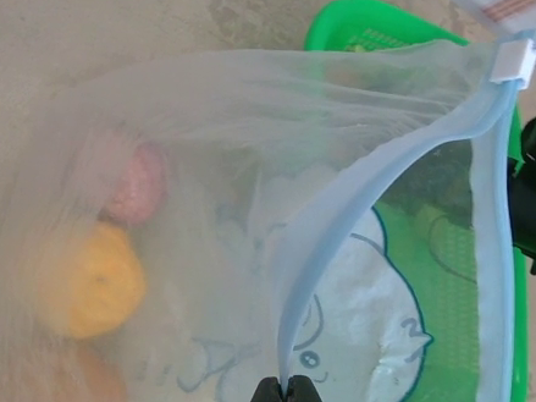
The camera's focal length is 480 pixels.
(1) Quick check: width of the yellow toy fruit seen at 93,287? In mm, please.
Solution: 73 mm
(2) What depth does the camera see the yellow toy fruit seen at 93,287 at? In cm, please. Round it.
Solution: 32 cm
